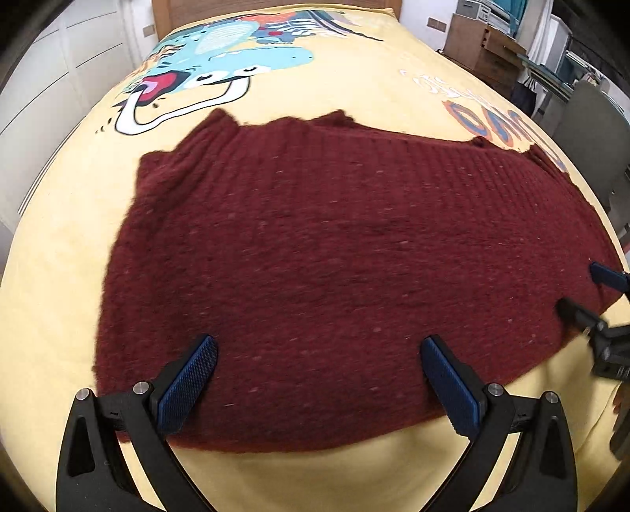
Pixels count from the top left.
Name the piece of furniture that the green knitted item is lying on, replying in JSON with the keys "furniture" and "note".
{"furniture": "bed", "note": "The knitted item is dark red, not green."}
Work out how far the spot at [235, 450] is from the camera's viewpoint. Tell me briefly.
It's 8.6 cm away.
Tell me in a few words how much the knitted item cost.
Can't tell from the photo.
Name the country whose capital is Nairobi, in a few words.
Kenya, in East Africa.
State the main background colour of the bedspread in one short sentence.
The bedspread is mainly pale yellow.
I wonder if the yellow bedspread located at [354, 94] is further away from the camera than the dark red knitted garment located at [335, 256]. Reply YES or NO.
YES
